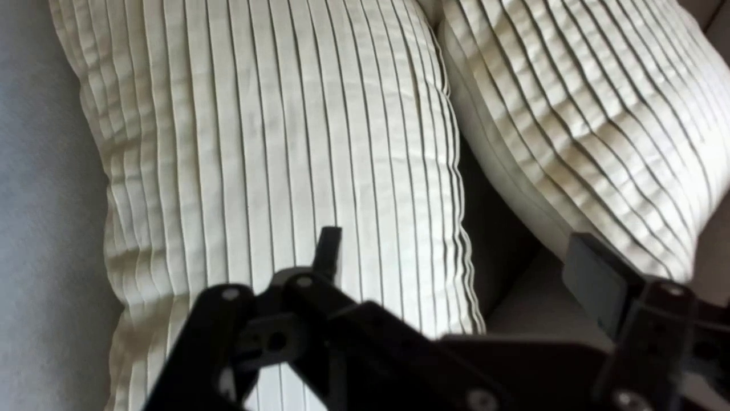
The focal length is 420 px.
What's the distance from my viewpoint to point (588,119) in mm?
302 millimeters.
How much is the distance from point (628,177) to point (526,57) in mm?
114 millimeters.
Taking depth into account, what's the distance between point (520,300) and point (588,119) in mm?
192 millimeters.
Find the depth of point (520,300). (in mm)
414 millimeters.
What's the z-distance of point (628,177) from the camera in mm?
291 millimeters.
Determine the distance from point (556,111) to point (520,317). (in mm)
199 millimeters.
